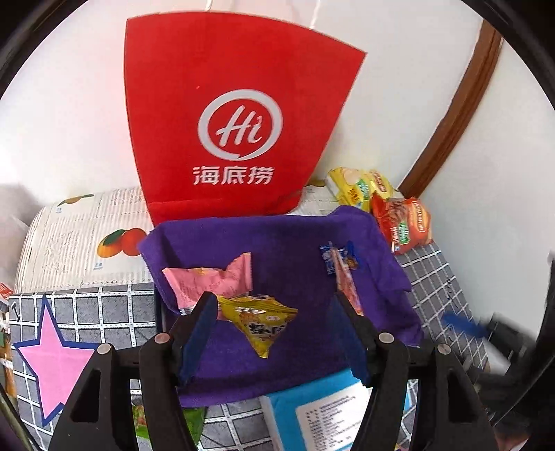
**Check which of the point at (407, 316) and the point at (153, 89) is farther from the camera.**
the point at (407, 316)

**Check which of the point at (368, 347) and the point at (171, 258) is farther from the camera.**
the point at (171, 258)

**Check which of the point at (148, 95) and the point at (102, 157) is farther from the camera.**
the point at (102, 157)

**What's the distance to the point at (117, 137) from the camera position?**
roughly 9.0 inches

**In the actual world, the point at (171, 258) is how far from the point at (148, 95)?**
roughly 7.0 inches

